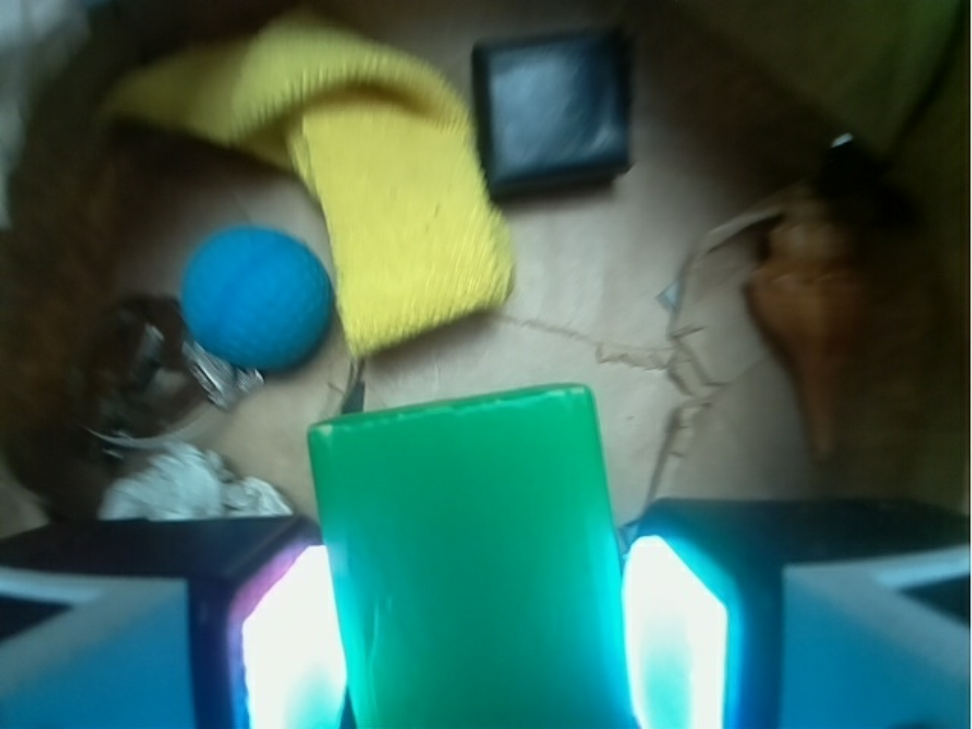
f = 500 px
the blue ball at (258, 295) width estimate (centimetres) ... 3.9
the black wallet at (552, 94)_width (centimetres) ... 4.7
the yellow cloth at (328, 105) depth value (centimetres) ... 13.9
